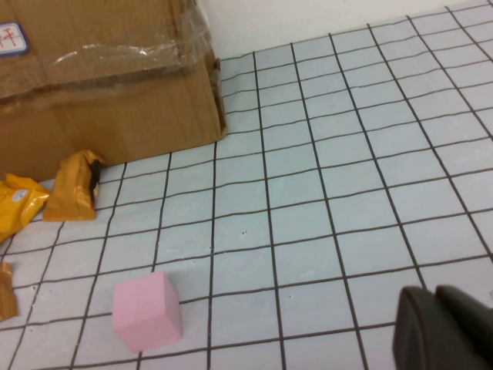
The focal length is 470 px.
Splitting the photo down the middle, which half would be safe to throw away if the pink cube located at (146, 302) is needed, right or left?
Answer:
Right
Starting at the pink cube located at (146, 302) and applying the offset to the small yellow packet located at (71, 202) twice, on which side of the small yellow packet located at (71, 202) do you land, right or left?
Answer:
Left
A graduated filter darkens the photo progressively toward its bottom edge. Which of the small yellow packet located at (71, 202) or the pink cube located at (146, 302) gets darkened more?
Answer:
The pink cube
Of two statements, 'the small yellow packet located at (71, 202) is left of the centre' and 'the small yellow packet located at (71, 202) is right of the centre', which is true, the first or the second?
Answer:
The first
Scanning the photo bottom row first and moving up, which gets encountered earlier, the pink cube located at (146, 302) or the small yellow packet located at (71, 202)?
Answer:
The pink cube
